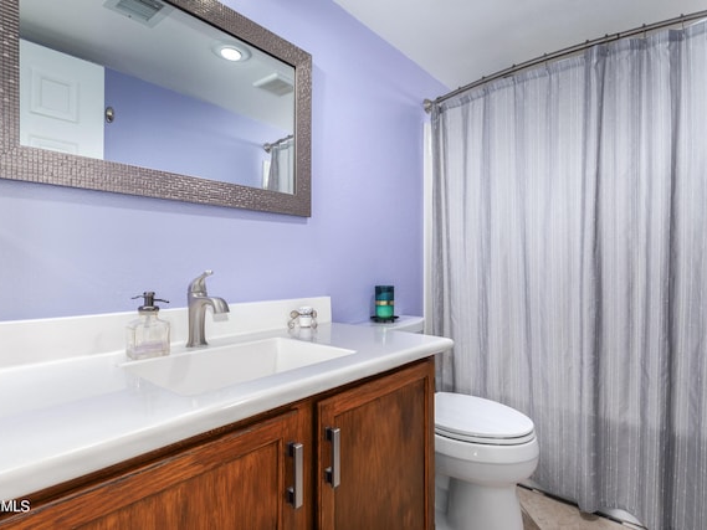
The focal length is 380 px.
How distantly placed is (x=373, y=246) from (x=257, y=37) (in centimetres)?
97

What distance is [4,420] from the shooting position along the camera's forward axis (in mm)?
508

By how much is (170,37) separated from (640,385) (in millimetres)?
2084

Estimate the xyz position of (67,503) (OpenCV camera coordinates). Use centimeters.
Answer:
(-34, 28, 44)

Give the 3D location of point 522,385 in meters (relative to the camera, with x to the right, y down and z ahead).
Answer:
(0.80, 0.57, 1.82)

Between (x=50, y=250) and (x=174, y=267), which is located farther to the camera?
(x=174, y=267)

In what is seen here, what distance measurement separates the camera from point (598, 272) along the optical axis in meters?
1.64

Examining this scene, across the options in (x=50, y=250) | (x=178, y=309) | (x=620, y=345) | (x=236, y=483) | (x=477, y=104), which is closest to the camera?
(x=236, y=483)

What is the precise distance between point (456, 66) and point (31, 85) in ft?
6.64

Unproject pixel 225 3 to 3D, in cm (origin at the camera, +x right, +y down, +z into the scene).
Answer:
(-42, -86, 122)

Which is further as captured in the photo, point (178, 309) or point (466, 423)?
point (466, 423)

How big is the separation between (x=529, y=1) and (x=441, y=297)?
4.65 ft

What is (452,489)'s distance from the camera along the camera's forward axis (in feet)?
5.08

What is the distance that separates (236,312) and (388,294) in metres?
0.78

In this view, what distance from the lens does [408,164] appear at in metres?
2.08

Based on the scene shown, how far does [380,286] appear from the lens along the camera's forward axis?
182cm

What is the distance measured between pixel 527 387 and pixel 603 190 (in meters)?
0.95

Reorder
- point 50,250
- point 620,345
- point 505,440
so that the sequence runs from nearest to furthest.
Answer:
1. point 50,250
2. point 505,440
3. point 620,345

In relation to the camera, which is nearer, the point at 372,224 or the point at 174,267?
the point at 174,267

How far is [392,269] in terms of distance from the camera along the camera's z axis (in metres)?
1.95

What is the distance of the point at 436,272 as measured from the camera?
2108 millimetres

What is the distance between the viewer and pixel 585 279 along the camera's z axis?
5.38 feet

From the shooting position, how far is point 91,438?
46 cm
